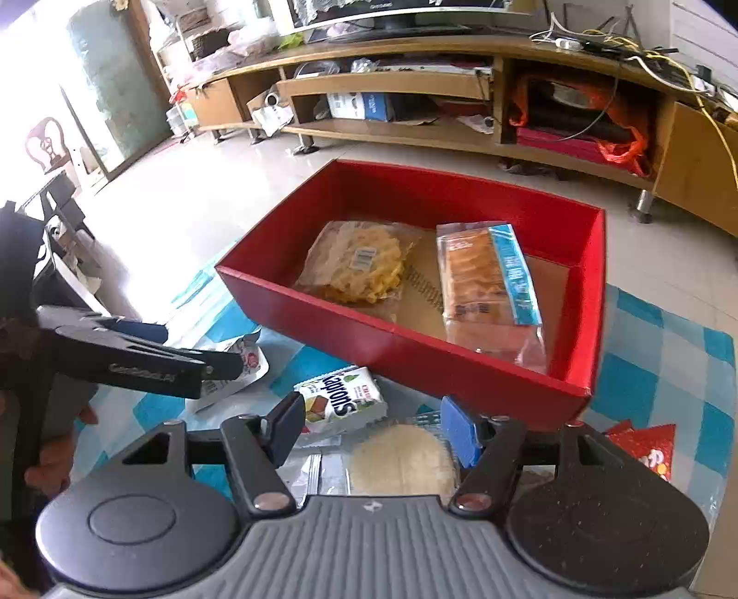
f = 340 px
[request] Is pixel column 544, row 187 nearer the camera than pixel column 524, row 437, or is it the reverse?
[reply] Pixel column 524, row 437.
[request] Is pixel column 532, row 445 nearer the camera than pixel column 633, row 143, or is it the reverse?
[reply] Pixel column 532, row 445.
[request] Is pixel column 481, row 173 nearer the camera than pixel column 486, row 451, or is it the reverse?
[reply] Pixel column 486, row 451.
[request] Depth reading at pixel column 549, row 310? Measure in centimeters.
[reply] 26.4 cm.
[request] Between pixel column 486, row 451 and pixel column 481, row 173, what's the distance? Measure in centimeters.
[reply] 95.3 cm.
